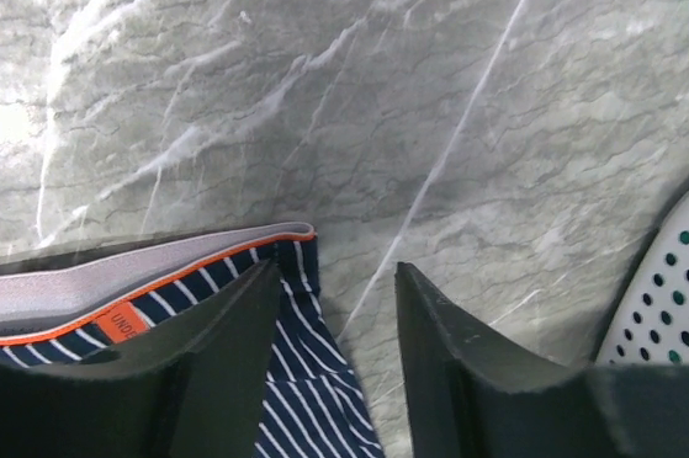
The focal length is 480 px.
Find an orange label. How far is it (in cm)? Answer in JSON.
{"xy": [120, 324], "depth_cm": 14.1}
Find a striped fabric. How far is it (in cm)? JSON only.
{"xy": [317, 456], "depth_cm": 22.1}
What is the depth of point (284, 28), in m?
0.117
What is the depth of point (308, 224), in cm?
15.2
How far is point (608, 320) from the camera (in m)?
0.250
